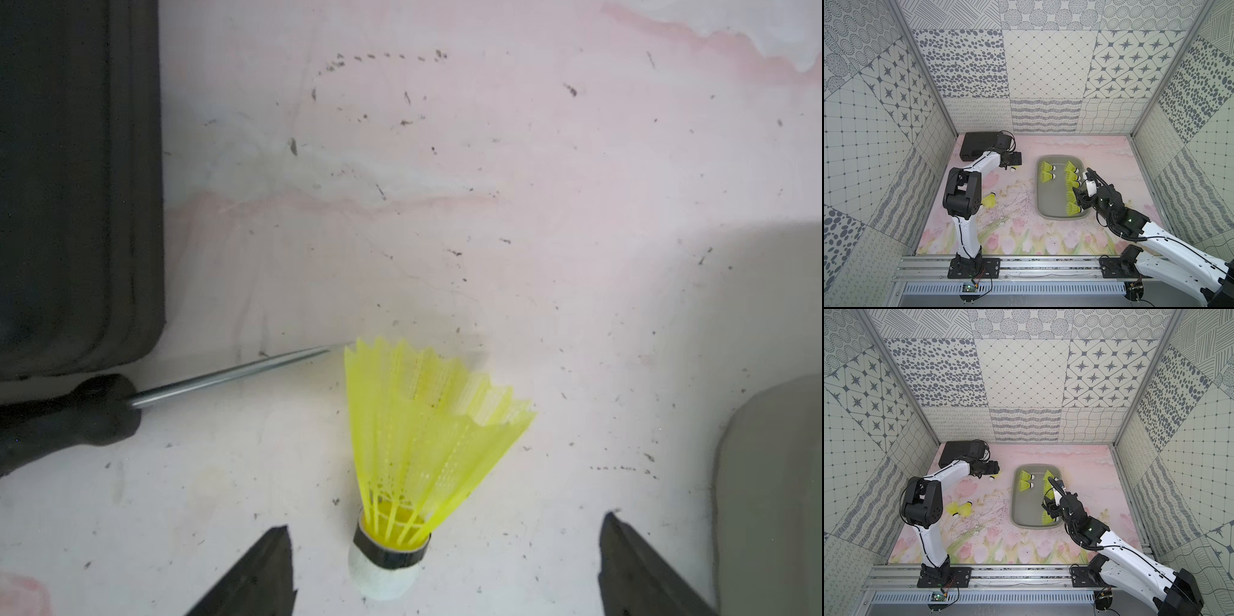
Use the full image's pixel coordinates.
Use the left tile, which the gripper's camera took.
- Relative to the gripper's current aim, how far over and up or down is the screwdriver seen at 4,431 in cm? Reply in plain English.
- 12.8 centimetres left and 0.8 centimetres up, then it's aligned.
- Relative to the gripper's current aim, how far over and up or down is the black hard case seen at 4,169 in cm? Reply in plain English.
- 9.3 centimetres left and 7.6 centimetres up, then it's aligned.
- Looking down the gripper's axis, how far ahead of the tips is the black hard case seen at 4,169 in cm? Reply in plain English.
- That'd be 2.7 centimetres.
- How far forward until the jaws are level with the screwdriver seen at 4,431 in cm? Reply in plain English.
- That'd be 2.8 centimetres.
